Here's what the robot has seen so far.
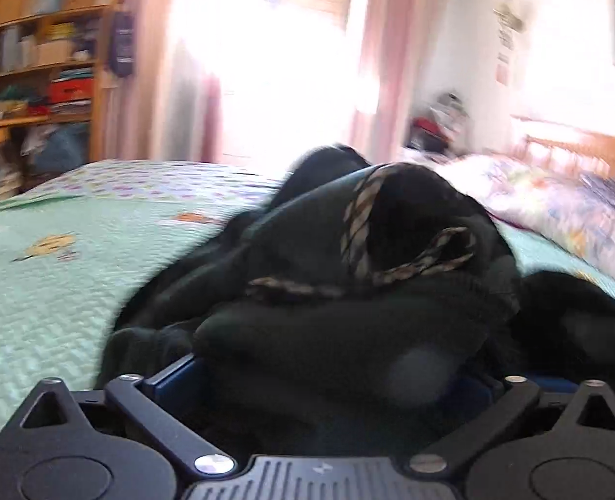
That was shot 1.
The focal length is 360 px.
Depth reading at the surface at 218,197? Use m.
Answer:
0.95m
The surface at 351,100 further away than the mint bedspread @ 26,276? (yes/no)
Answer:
yes
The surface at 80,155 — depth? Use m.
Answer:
1.84m
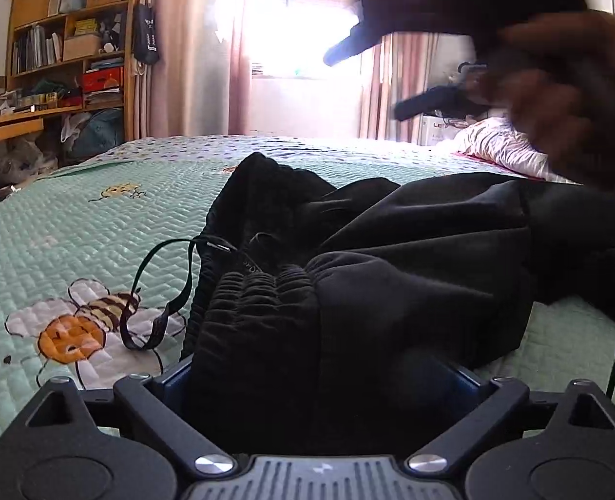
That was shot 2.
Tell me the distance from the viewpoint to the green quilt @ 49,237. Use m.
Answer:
0.40m
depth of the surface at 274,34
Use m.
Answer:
2.73m
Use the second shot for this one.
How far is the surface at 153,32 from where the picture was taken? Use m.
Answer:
1.94m
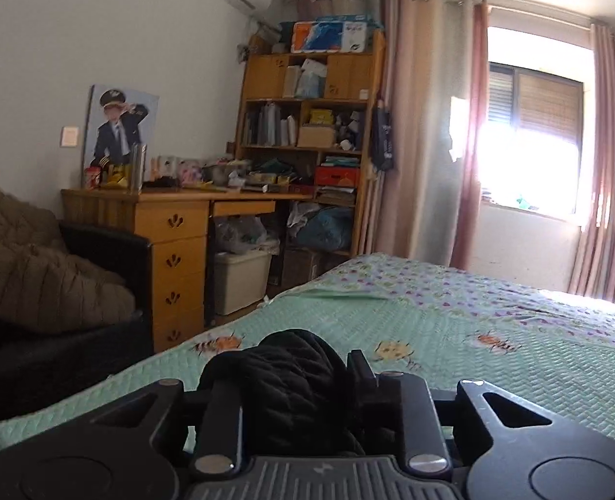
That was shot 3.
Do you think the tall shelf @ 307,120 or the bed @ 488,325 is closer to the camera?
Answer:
the bed
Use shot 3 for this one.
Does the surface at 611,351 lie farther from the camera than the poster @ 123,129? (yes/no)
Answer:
no
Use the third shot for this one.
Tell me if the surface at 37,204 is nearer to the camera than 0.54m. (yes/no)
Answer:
no
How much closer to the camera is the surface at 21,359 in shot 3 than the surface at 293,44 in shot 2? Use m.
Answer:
2.12m
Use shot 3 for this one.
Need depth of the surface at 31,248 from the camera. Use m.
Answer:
0.80m
